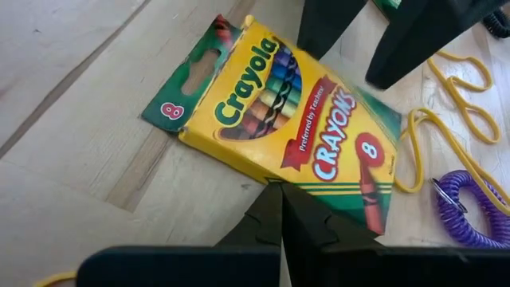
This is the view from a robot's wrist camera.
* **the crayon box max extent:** 109 mm
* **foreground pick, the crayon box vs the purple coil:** the crayon box
